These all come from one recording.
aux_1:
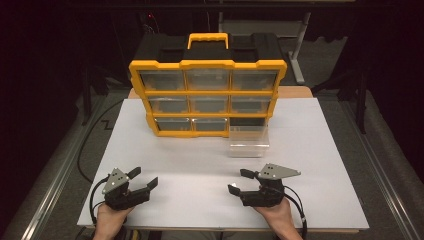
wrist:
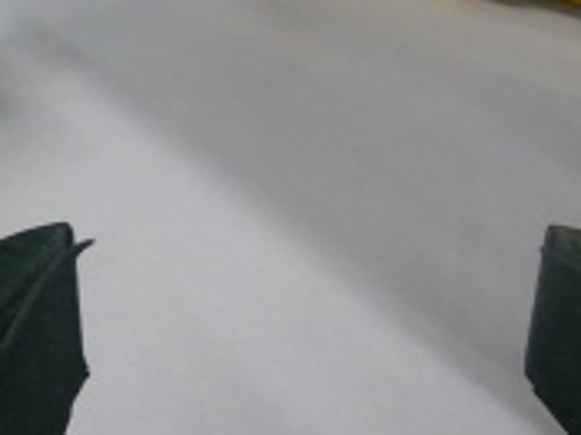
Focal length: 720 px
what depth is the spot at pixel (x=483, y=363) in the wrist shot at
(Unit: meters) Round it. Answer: ~0.17 m
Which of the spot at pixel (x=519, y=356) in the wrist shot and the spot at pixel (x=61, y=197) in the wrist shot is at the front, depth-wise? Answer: the spot at pixel (x=519, y=356) in the wrist shot
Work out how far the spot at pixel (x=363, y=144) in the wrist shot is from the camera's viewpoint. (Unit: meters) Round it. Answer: ~0.25 m
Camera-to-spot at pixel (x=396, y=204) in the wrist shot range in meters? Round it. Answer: ~0.22 m
